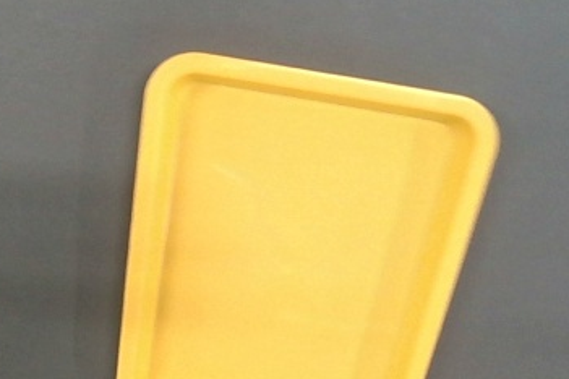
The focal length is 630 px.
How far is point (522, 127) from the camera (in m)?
0.488
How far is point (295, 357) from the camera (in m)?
0.572
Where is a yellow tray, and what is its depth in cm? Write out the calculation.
Position in the image: (308, 201)
Edges: (131, 234), (453, 287)
Size in pixels = √((453 - 131)² + (287 - 234)²) = 326 px
True size ≈ 26.6 cm
Distance from the camera = focal length · true size / size in pixels = 630 · 26.6 / 326 = 51.4 cm
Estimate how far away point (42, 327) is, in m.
0.576
